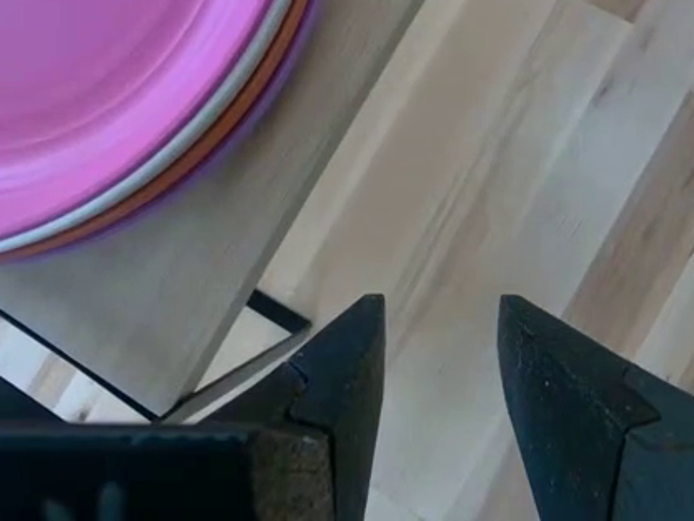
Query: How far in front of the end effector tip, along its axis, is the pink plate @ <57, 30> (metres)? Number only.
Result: 0.053
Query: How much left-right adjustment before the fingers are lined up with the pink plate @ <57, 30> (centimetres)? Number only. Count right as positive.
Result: -10.1
